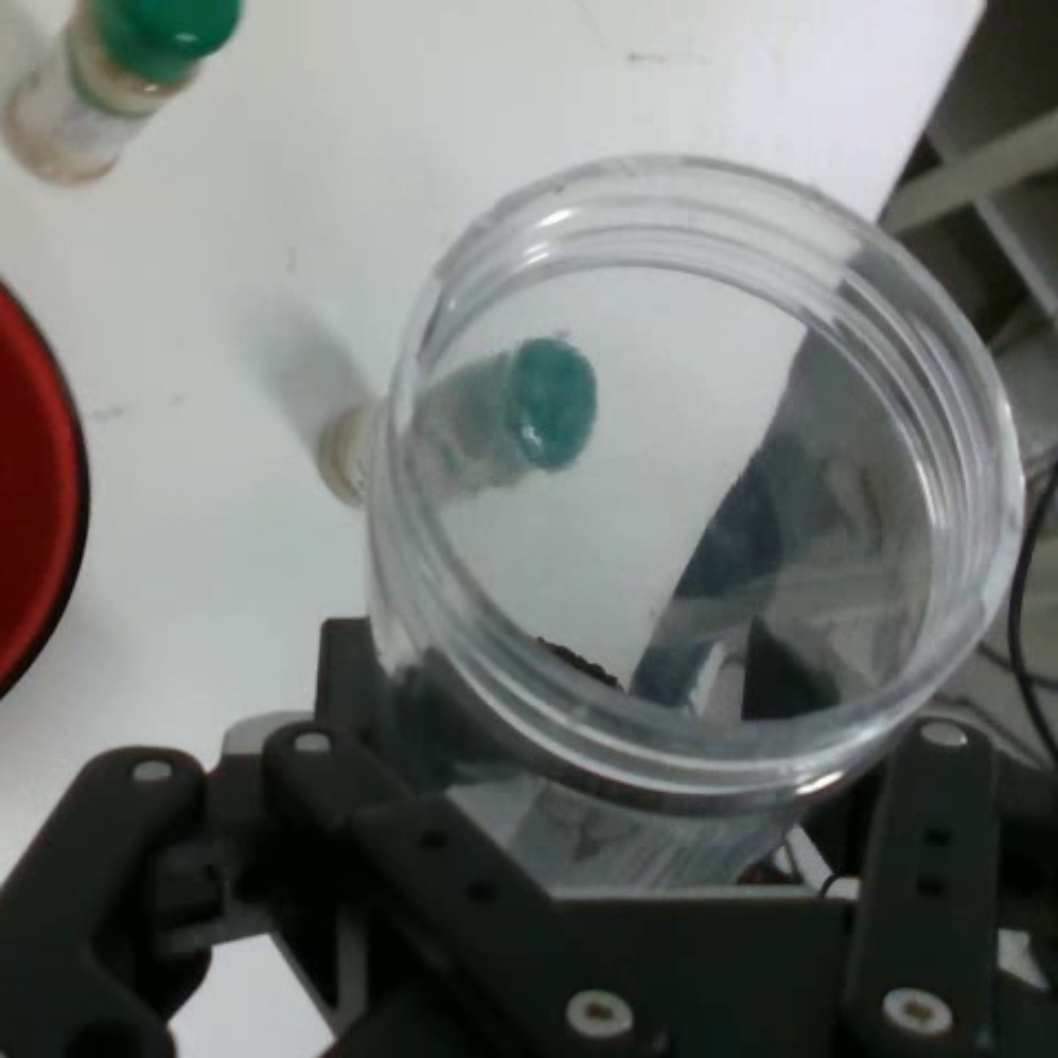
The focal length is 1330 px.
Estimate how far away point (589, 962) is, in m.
0.099
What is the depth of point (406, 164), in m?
0.508
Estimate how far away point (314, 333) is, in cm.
47.5
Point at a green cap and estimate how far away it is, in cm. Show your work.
Position in the image: (159, 38)
Opposite edges: (102, 41), (225, 41)
Apparent size = 225 − 102 = 123 px
True size ≈ 3.3 cm
Distance = focal length × true size ÷ apparent size = 1330 × 3.3 ÷ 123 = 35.7 cm
